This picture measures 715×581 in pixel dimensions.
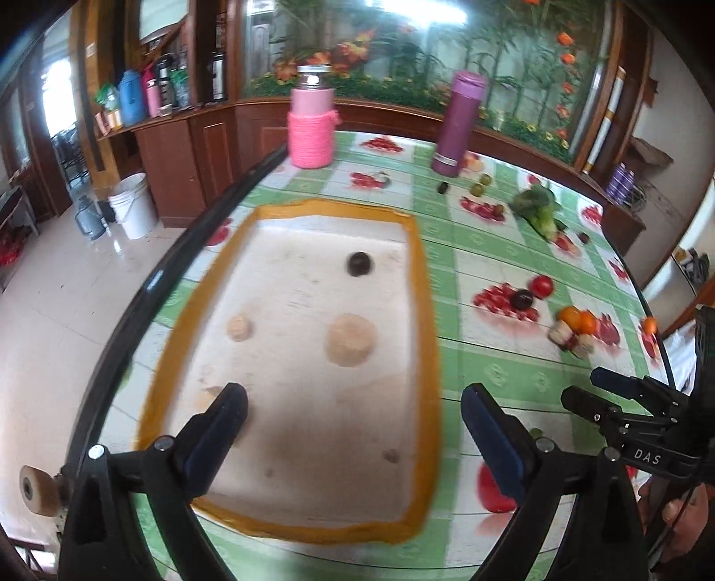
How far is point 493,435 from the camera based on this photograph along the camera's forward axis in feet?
0.254

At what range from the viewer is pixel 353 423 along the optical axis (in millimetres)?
187

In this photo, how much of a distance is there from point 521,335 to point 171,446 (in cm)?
30.3

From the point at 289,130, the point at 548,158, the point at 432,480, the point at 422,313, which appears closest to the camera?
the point at 432,480

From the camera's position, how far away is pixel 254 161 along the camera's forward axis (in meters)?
1.248

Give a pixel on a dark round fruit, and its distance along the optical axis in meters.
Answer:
(360, 264), 0.266 meters

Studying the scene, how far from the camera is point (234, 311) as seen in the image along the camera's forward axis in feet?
0.772

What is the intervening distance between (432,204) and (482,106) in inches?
41.83

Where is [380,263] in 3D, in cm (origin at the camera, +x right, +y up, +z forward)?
(2.9, 4.8, 29.1)

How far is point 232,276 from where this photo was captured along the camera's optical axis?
258 mm

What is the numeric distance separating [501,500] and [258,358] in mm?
230

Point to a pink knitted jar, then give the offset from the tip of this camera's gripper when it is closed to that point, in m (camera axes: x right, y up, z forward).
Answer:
[311,130], offset (-0.066, 0.316, 0.235)

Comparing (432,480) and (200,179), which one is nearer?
(432,480)

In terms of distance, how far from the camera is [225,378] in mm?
197

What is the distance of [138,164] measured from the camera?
1272 millimetres

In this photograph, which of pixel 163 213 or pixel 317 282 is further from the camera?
pixel 163 213

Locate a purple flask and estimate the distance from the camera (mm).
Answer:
(458, 125), 388 mm

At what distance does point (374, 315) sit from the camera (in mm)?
249

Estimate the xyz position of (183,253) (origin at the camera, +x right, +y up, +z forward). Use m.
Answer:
(-0.195, 0.062, 0.268)

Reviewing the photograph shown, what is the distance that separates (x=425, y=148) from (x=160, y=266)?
0.556 m
